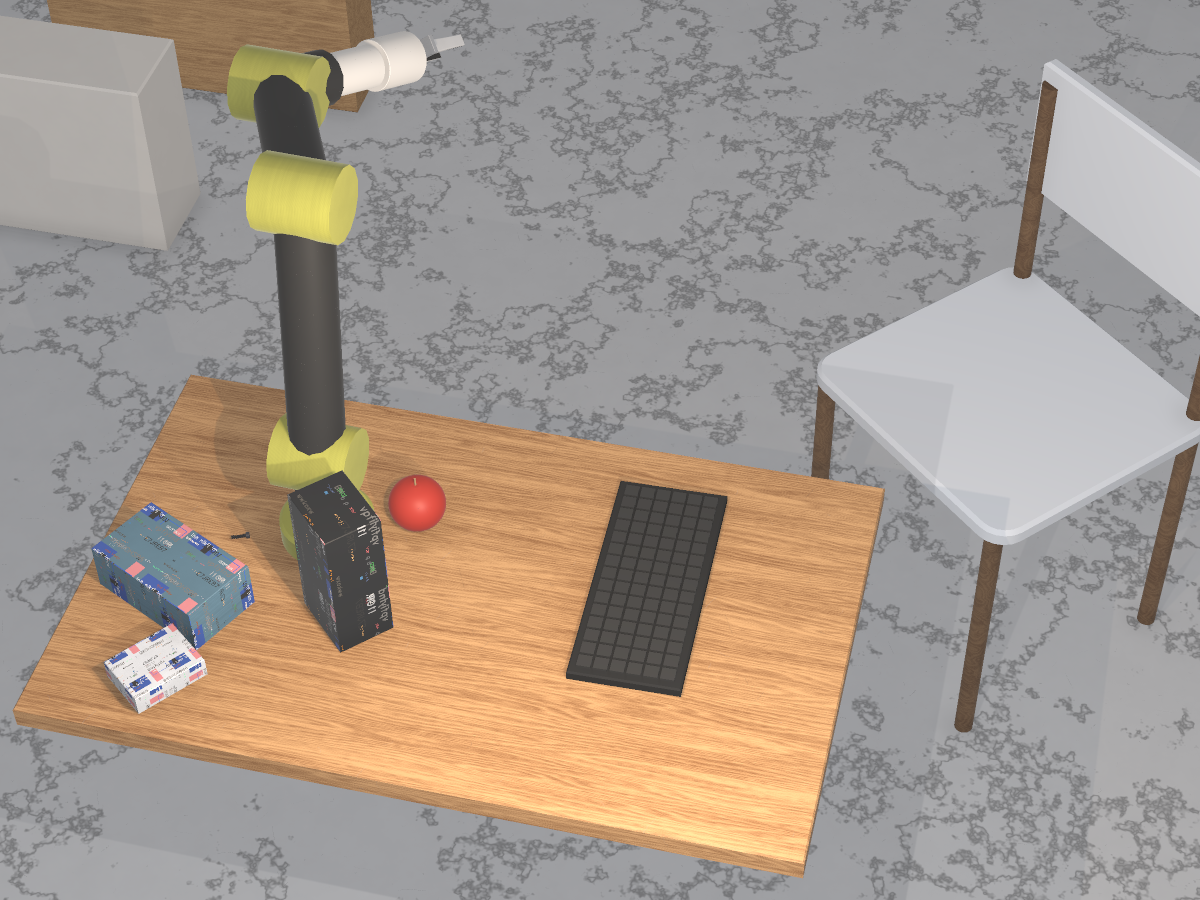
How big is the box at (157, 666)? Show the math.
True span ~ 9.3 cm
Edges: (118, 689), (192, 646)
Span in pixels = sqrt((192 - 118)**2 + (689 - 646)**2) = 86 px
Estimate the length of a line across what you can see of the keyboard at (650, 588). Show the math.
True span ~ 13.0 cm
Edges: (594, 575), (703, 601)
Span in pixels = sqrt((703 - 594)**2 + (601 - 575)**2) = 112 px
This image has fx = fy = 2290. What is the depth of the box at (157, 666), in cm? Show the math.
Distance = focal length * true span / span in pixels = 2290 * 9.3 / 86 = 247.6 cm
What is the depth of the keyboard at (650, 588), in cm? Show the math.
Distance = focal length * true span / span in pixels = 2290 * 13.0 / 112 = 265.8 cm
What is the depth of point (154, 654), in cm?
255.1
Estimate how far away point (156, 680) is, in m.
2.52
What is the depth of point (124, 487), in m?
3.90
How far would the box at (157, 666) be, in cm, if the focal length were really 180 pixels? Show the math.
Distance = focal length * true span / span in pixels = 180 * 9.3 / 86 = 19.5 cm
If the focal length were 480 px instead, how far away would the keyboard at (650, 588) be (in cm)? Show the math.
Distance = focal length * true span / span in pixels = 480 * 13.0 / 112 = 55.7 cm
